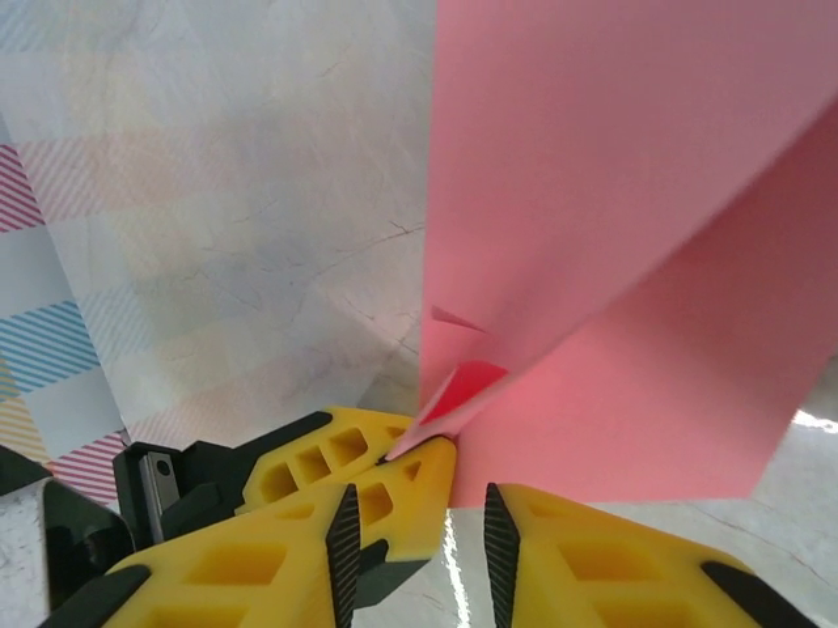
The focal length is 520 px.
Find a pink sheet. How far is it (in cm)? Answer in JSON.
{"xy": [600, 124], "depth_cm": 10.4}
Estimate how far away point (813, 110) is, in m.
0.080
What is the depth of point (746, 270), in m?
0.094
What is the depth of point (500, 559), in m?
0.079
